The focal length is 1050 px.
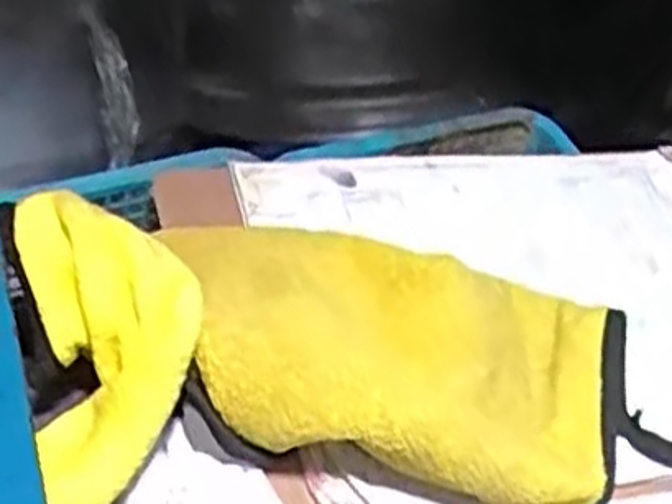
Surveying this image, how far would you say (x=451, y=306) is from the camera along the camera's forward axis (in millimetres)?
478

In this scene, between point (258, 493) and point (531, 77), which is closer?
point (258, 493)

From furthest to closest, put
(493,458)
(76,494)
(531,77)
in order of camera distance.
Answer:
(531,77), (493,458), (76,494)

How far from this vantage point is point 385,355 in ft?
1.452

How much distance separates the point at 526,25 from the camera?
156.0 cm

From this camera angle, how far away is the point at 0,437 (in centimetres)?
26.7

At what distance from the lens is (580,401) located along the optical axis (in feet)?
1.610

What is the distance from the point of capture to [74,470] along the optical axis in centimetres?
40.1

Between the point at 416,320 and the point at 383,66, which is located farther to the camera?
the point at 383,66

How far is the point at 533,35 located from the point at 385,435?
4.078ft

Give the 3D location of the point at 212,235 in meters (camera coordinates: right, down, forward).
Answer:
(-0.058, -0.008, 0.502)

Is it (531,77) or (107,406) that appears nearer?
(107,406)

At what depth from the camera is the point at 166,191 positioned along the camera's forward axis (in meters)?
0.556

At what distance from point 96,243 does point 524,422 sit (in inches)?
8.25

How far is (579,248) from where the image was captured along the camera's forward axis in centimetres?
60.5

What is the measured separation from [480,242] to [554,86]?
101.2 centimetres

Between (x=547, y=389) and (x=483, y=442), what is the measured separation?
72 mm

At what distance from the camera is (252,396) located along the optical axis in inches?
16.50

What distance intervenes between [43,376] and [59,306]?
29mm

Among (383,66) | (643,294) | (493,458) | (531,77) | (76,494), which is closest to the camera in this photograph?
(76,494)

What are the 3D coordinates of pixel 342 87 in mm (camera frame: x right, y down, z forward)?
(8, -202, 1304)

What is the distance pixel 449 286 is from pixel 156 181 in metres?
0.168

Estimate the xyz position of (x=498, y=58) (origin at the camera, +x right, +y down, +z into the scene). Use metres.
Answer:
(0.228, -0.272, 1.475)
